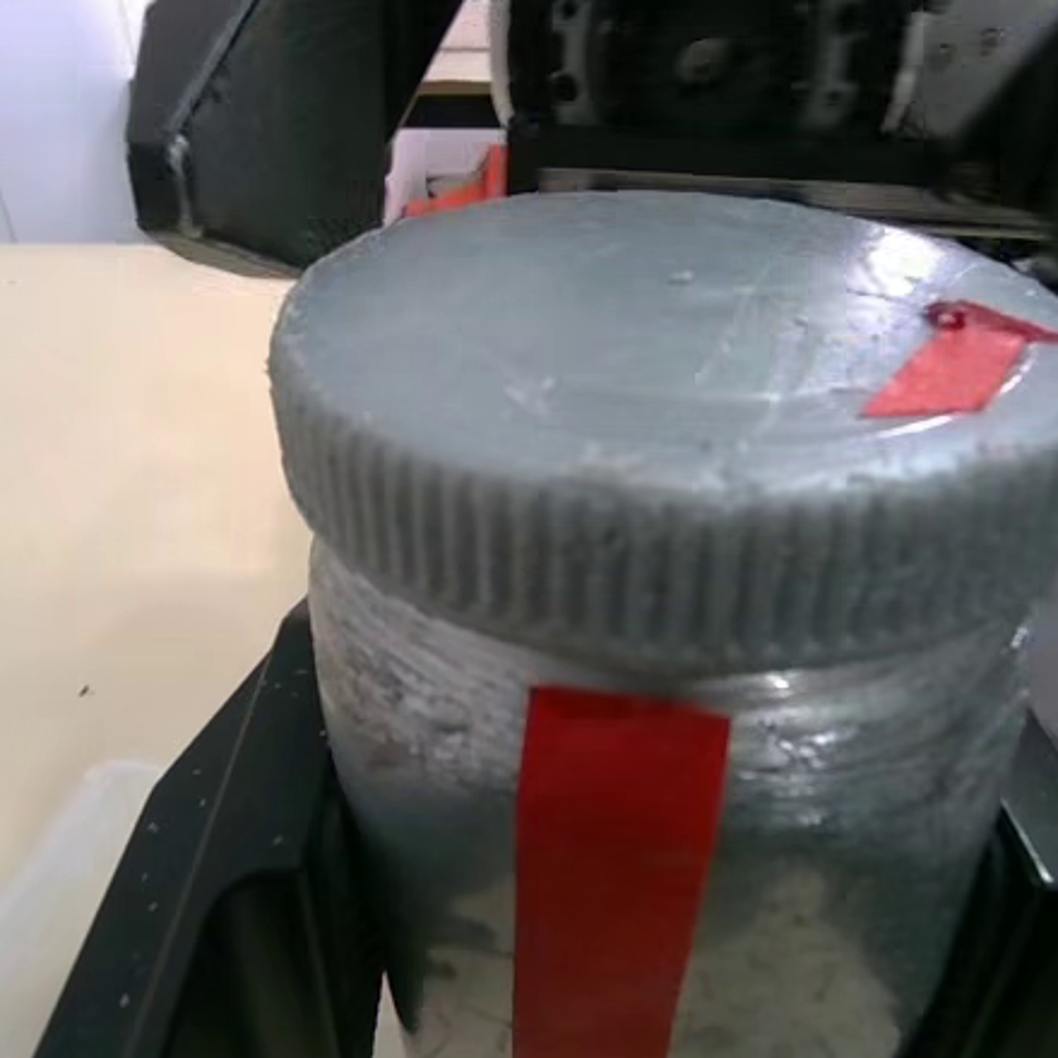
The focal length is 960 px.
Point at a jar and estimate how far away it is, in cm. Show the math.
Location: (708, 922)
Endpoints: (316, 649), (1018, 649)
Size in pixels = 1018 − 316 = 702 px
Actual size ≈ 4.4 cm
Distance = focal length × actual size ÷ size in pixels = 960 × 4.4 ÷ 702 = 6.0 cm
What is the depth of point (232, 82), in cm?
6.9
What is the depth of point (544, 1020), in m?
0.061
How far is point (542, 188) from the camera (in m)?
0.114
